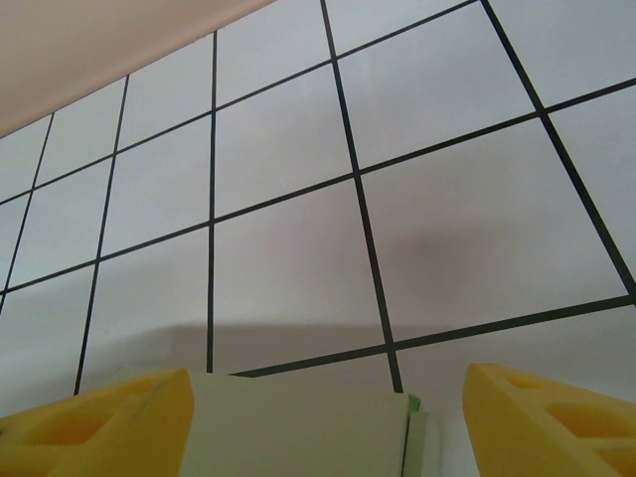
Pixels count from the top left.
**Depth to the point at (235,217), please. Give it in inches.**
9.8 inches from the camera.

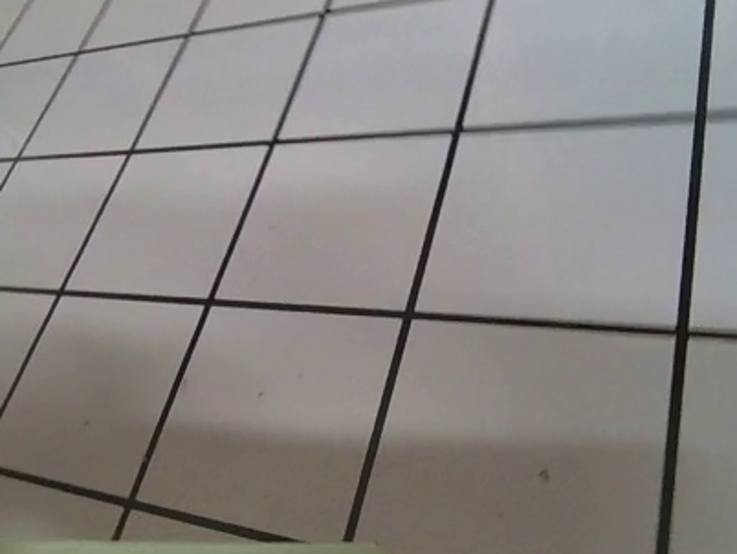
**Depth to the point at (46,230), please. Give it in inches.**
16.3 inches from the camera.

